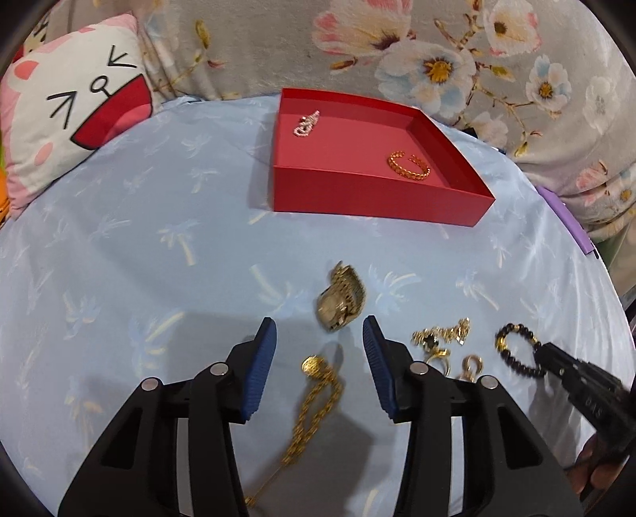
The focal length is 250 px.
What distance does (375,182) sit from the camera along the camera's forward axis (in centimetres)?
19.5

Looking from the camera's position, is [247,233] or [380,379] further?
[247,233]

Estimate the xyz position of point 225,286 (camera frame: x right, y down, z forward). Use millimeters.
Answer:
(-63, 19, 156)

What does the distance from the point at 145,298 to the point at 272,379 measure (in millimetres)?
104

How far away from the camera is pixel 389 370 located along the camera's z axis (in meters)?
0.072

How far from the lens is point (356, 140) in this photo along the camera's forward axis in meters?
0.322

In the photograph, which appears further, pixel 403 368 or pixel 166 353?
pixel 166 353

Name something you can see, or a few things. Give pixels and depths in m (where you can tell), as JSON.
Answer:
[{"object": "pearl bow brooch", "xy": [306, 123], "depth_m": 0.312}, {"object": "gold watch", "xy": [342, 304], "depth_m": 0.142}, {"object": "gold open bangle", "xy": [409, 167]}, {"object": "gold chain", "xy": [318, 385]}, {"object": "red tray", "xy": [377, 199], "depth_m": 0.210}, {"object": "cat cushion", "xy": [75, 119]}]

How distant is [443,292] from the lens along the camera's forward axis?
0.599ft

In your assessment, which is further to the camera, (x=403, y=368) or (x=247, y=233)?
(x=247, y=233)

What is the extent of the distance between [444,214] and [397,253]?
0.084 metres

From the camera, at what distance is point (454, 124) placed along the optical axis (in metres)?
0.465

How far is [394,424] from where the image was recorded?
4.42 inches

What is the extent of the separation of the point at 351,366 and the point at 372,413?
3.2cm

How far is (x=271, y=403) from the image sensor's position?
11.3 cm

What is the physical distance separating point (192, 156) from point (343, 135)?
21.1cm

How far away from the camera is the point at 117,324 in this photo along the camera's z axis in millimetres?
119

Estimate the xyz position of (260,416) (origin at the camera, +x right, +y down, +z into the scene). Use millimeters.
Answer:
(-31, 84, 108)
